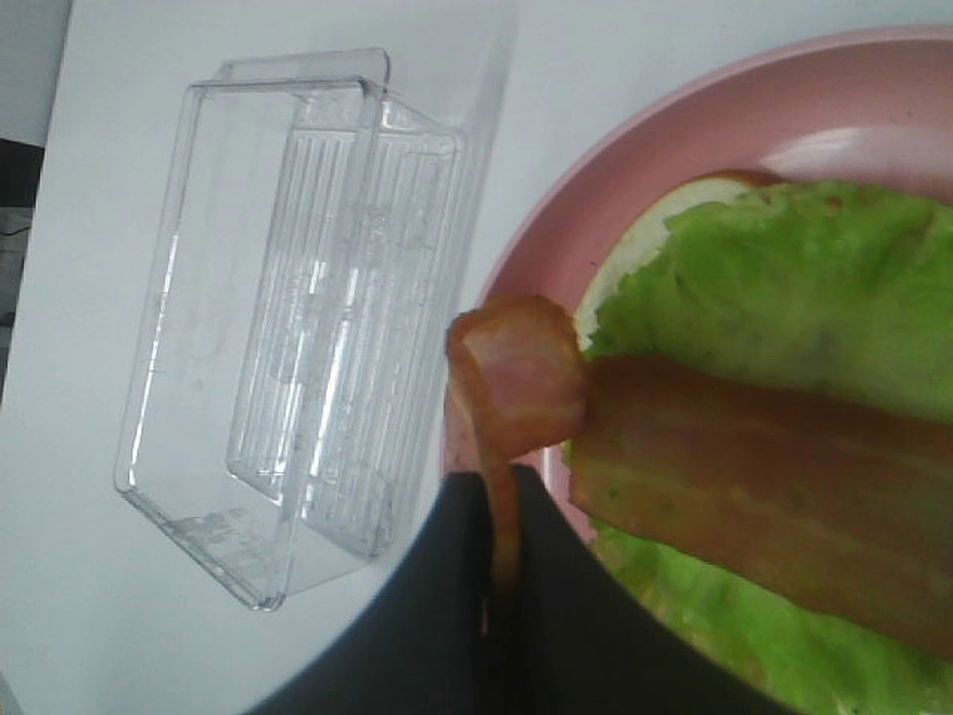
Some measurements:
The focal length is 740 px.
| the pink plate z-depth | 7 in |
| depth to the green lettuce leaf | 6 in |
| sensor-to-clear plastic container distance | 13 in |
